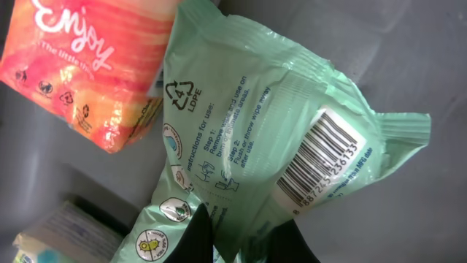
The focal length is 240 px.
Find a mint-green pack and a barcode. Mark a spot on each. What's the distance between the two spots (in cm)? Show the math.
Mint-green pack: at (279, 142), depth ≈ 6.7 cm
Barcode: at (333, 142), depth ≈ 6.7 cm
Difference across the image ≈ 1.5 cm
Depth difference = 6.7 - 6.7 = 0.0 cm
Straight-line distance = √(difference across the image² + depth difference²) = √(1.5² + 0.0²) = 1.5 cm
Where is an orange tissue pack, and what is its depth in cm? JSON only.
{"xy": [83, 57], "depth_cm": 7.6}
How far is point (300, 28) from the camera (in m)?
0.089
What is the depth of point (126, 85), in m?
0.077
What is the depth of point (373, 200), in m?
0.103
